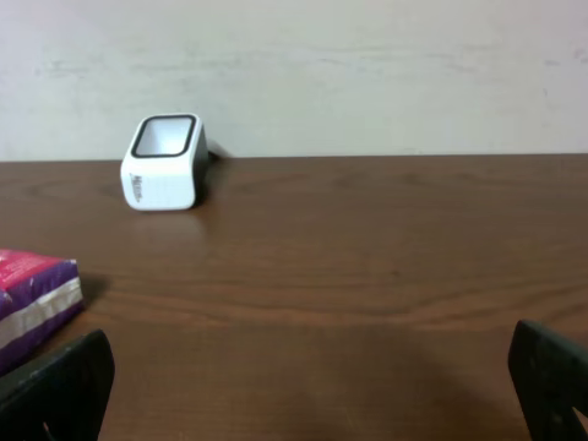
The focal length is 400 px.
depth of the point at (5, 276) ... 30.2 centimetres
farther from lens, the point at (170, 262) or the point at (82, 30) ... The point at (82, 30)
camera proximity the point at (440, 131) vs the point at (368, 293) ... The point at (368, 293)
